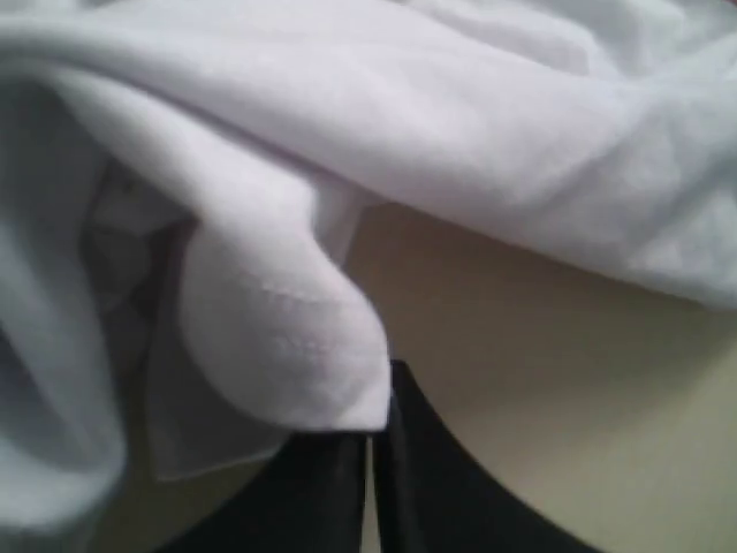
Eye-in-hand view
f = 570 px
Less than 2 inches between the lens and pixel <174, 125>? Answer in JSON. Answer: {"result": false}
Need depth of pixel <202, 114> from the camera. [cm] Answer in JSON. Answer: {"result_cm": 10.3}
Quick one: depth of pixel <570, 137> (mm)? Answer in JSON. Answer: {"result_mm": 128}
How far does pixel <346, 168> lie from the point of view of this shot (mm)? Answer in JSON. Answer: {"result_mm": 113}
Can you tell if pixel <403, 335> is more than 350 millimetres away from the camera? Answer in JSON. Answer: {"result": false}
